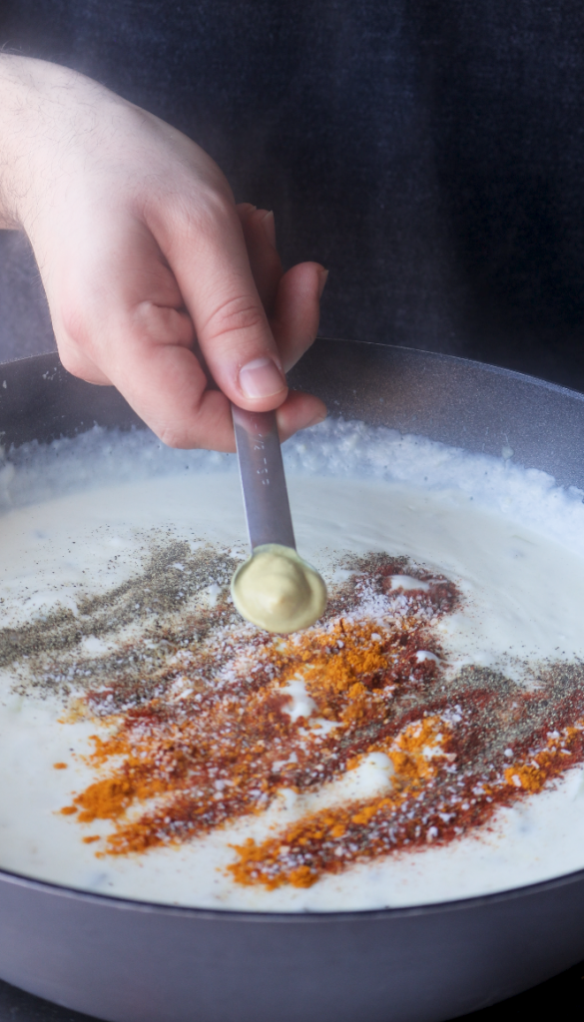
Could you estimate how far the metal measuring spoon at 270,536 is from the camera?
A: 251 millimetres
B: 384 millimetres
B
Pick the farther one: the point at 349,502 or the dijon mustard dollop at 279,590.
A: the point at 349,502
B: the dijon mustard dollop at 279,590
A
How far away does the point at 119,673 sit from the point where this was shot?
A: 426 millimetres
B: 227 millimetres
A
